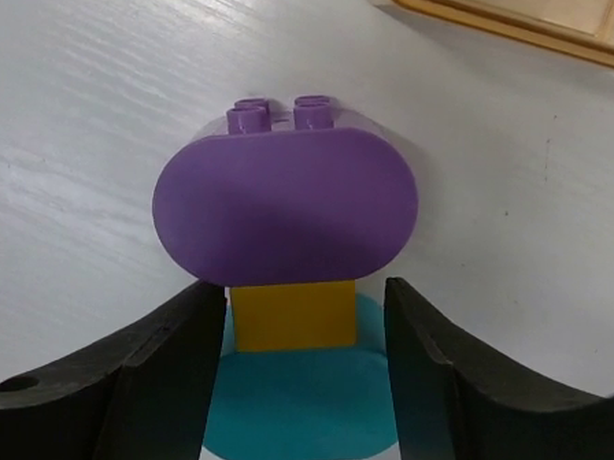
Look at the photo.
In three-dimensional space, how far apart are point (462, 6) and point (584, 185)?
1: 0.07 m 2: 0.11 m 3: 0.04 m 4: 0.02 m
1
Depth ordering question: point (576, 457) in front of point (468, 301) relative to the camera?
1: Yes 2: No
1
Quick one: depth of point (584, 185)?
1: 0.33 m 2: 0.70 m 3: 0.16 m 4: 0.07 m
3
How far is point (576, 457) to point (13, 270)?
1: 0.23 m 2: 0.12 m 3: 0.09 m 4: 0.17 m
4
